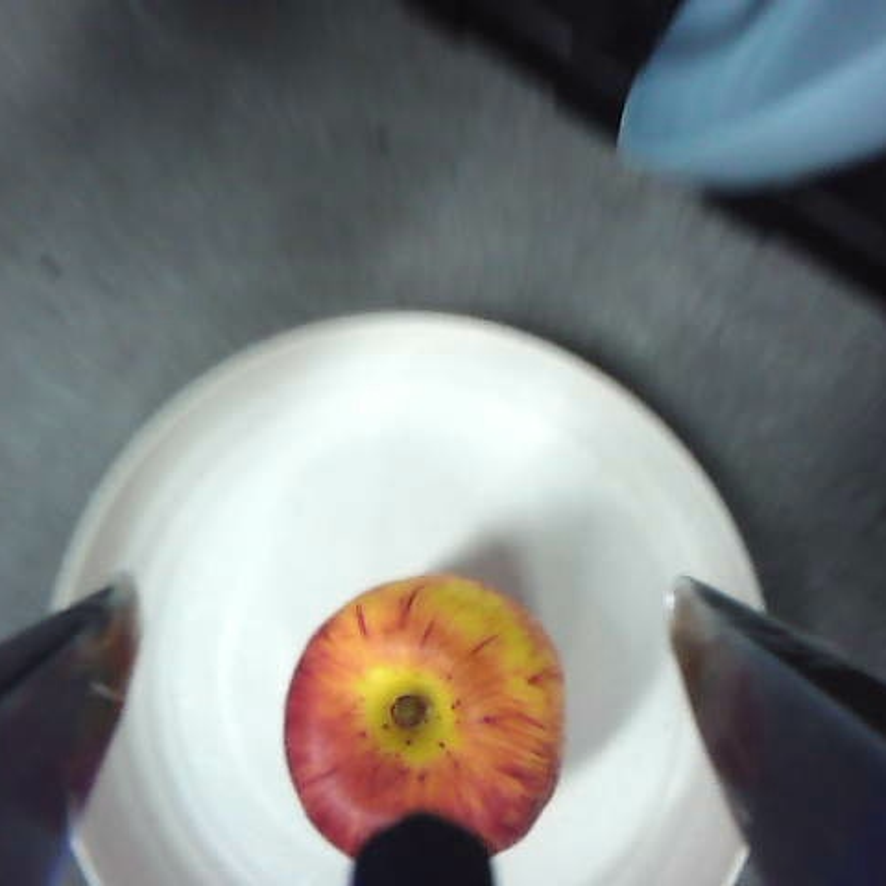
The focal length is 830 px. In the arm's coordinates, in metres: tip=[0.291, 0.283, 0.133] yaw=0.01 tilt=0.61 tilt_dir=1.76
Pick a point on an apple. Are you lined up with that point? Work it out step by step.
Apple: pixel (425, 735)
Spot straight below the gripper: (436, 612)
Error right in the image: about -0.003 m
Error up in the image: about -0.027 m
Image right, in the arm's axes = (cos(yaw), sin(yaw)) = (cos(0.01), sin(0.01)) = (1.000, 0.010)
Image up, in the arm's axes = (-sin(yaw), cos(yaw)) = (-0.010, 1.000)
Move = error right * image right + error up * image up = -0.003 * (1.000, 0.010) + (-0.027) * (-0.010, 1.000) = (-0.003, -0.027) m
Goal = tip + move = (0.291, 0.283) + (-0.003, -0.027) = (0.288, 0.256) m
Distance to move = sqrt((-0.003)^2 + (-0.027)^2) = 0.027 m
Lined up (within 0.02 m)? 0.027 >= 0.02, so no
